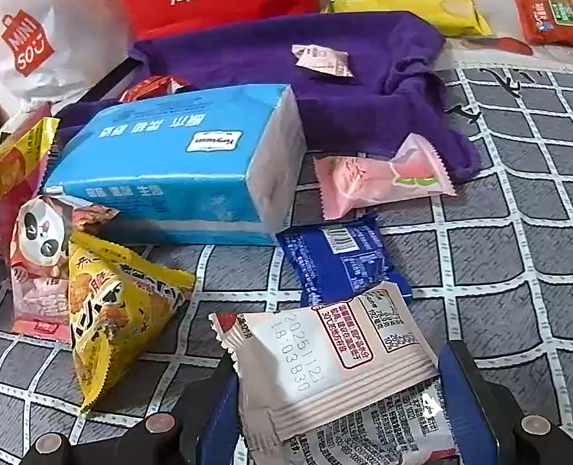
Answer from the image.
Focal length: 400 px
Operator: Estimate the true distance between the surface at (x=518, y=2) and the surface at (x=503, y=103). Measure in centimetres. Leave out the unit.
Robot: 24.9
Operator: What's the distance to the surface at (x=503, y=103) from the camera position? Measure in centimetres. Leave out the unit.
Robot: 26.0
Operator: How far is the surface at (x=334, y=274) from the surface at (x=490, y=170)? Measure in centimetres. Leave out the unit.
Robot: 11.8
